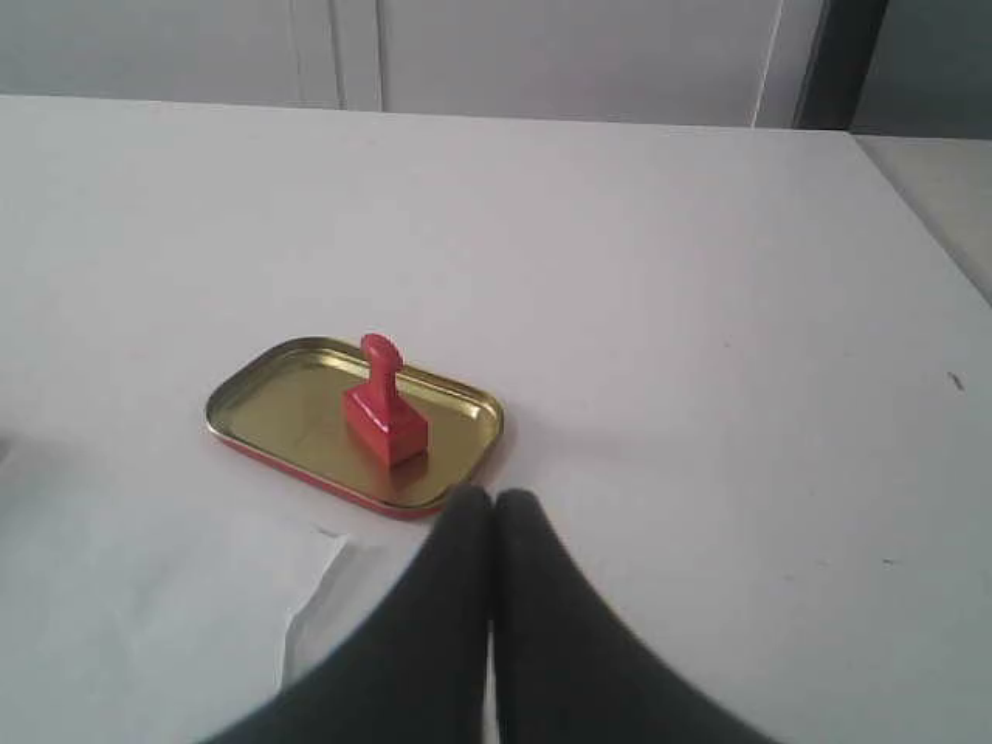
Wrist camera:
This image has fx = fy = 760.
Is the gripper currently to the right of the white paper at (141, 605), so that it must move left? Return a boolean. true
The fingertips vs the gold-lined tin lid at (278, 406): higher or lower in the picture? lower
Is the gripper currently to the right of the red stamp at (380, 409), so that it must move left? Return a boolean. true
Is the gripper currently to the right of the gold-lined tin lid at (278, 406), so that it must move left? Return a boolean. true
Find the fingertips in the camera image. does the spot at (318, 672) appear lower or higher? lower
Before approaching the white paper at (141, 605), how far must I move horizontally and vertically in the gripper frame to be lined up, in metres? 0.129 metres left, then 0.121 metres down
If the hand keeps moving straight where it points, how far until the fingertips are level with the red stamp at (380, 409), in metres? 0.207 metres
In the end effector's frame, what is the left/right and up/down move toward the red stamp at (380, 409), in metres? 0.048 metres left, then 0.076 metres down
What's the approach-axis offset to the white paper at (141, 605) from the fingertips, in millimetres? 135 millimetres
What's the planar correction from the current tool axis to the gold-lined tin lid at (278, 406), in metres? 0.102 metres left, then 0.089 metres down
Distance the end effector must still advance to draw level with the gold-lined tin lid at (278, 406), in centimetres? 23.7 centimetres
